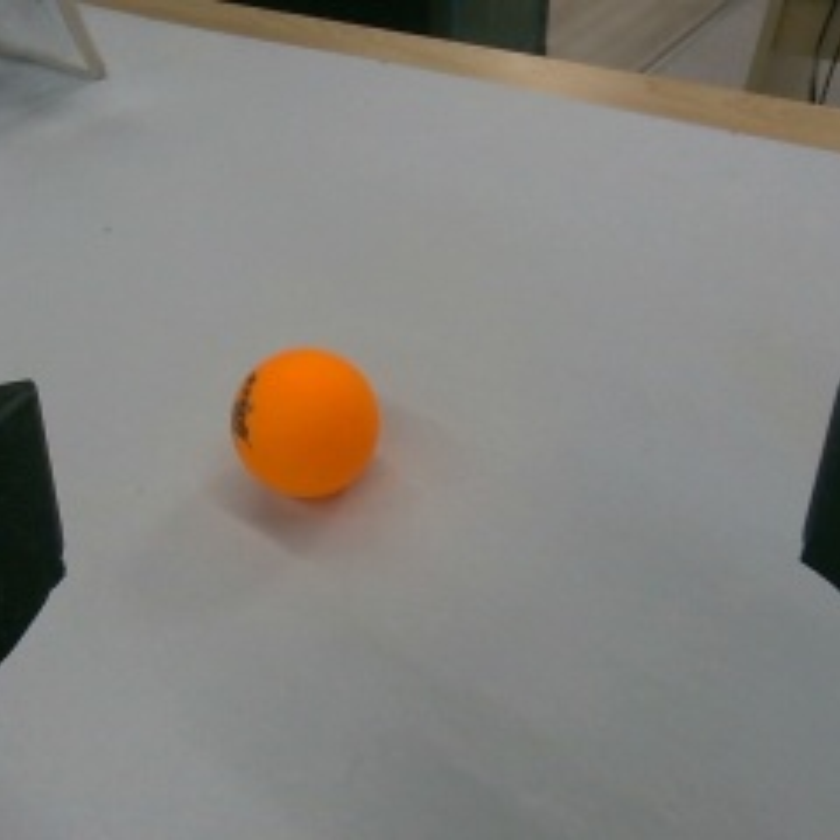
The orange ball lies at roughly 8 inches from the camera.
